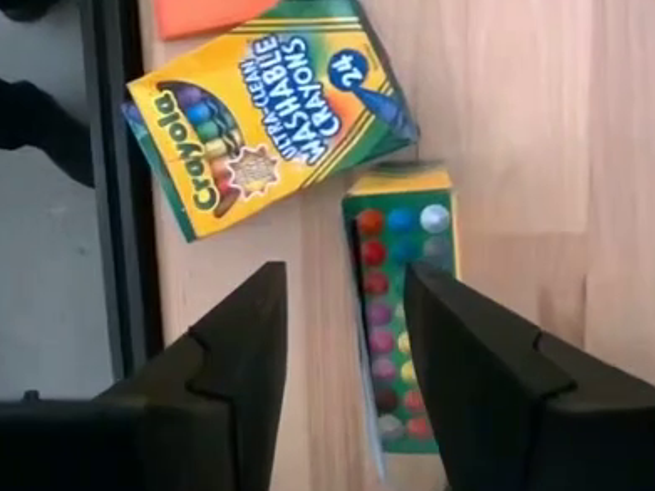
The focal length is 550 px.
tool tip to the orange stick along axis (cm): 15.1
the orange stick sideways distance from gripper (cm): left: 4.8
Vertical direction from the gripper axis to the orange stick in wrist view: up
